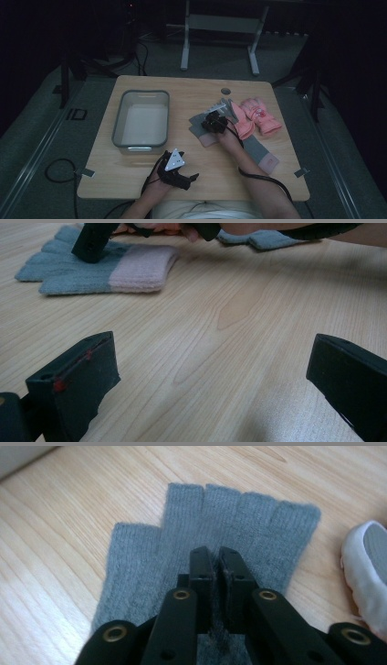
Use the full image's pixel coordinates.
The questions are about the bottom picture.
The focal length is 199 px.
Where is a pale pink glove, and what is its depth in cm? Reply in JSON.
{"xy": [369, 568], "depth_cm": 9.8}
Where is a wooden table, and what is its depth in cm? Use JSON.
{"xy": [55, 551], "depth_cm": 12.1}
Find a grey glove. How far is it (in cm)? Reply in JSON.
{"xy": [238, 519], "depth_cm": 10.7}
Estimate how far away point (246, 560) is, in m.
0.10
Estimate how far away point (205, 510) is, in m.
0.11
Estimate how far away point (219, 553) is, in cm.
9.7
